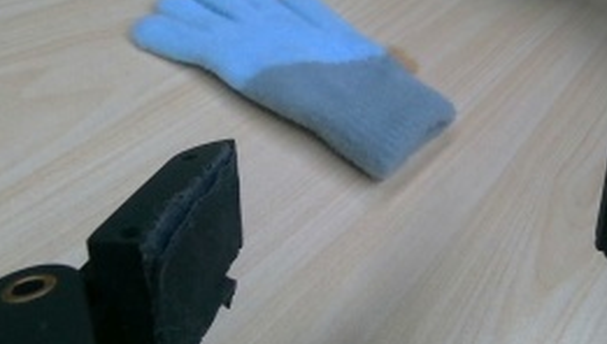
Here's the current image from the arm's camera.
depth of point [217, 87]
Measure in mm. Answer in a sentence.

Point [217, 87] sits 208 mm from the camera.

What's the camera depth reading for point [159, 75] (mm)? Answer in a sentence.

The distance from the camera to point [159, 75] is 207 mm.

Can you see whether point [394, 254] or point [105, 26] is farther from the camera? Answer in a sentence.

Looking at point [394, 254] and point [105, 26], the one further back is point [105, 26].

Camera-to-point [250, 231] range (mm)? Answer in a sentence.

Measured from the camera, point [250, 231] is 171 mm away.

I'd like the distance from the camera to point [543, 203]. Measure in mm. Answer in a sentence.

The range from the camera to point [543, 203] is 201 mm.

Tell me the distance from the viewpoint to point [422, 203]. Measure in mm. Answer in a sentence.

Point [422, 203] appears at a camera distance of 190 mm.

